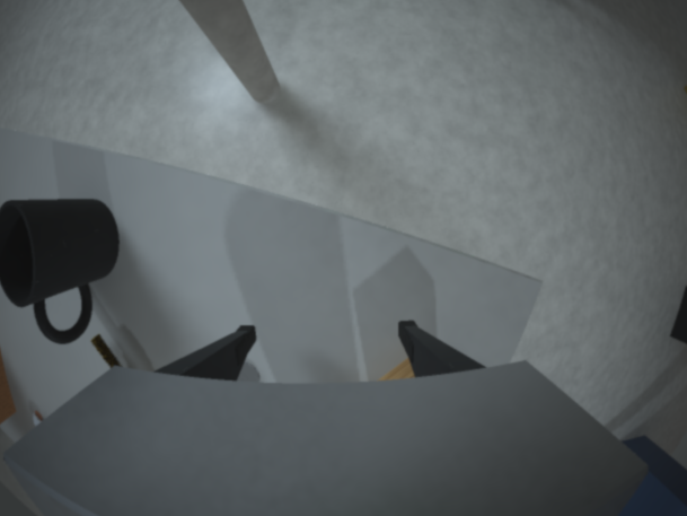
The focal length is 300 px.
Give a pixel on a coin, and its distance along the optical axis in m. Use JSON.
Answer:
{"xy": [248, 374], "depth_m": 0.205}

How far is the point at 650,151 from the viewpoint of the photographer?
0.810 metres

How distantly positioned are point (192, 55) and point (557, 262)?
4.684ft

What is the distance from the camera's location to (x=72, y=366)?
0.205 metres

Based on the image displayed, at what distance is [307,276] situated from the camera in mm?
197

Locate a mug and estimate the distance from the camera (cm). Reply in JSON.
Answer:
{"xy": [59, 254], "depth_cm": 12.4}

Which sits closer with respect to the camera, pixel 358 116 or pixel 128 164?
pixel 128 164

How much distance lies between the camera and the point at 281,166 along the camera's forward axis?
2.617ft

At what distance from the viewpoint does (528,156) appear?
81.0 cm

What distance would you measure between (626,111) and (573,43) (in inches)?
15.52

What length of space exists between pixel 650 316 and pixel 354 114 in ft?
5.699

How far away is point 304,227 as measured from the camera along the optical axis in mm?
191

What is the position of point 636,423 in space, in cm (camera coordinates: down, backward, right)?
(115.4, -109.3, 199.3)

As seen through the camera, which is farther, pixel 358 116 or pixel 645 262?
pixel 645 262

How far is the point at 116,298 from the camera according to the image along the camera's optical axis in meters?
0.195

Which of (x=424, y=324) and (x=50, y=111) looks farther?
(x=50, y=111)

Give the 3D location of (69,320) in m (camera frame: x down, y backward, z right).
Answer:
(0.061, -0.197, -0.263)

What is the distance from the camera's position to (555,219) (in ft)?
2.777

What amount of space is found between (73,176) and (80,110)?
3.490ft
